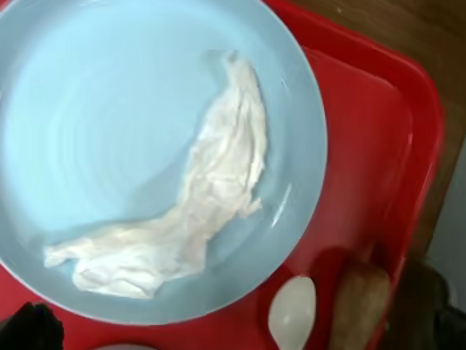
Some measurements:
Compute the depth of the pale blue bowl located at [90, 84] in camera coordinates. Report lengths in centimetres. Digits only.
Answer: 19.3
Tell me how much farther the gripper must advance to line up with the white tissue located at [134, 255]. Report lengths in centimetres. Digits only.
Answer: 10.4
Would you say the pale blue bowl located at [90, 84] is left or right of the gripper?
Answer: left
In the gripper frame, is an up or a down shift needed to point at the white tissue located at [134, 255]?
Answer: down
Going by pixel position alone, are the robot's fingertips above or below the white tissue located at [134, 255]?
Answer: below
